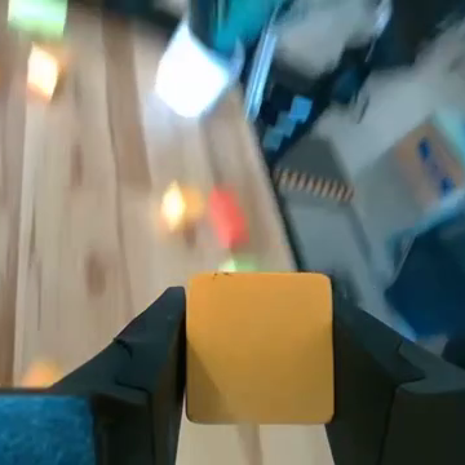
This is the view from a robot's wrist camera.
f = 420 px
Q: From this photo, how wide is the orange block at <257, 315>? Answer in cm. Digits only.
A: 2.9
Q: What distance is the orange block at <257, 315> from the camera at? Answer in cm. Digits only.
A: 8.5
